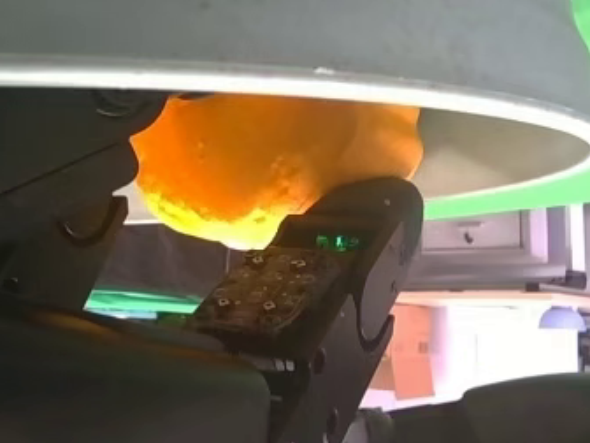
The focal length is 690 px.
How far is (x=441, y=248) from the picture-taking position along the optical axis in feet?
7.43

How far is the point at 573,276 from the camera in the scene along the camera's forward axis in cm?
197.6

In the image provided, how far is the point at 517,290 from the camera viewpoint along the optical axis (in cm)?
202.4

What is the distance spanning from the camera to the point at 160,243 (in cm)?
107.5

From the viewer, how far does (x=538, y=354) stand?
7.680 feet

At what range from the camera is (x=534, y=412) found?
17.1cm

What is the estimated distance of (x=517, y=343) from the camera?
2384 millimetres

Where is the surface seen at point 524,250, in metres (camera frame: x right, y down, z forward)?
(0.702, 0.087, 2.112)

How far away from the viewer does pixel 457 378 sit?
2501 mm

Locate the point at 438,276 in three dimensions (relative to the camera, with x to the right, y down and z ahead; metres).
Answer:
(0.472, 0.181, 2.278)

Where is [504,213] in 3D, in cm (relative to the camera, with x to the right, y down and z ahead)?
(65.3, -2.7, 214.2)

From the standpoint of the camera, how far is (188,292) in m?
1.11
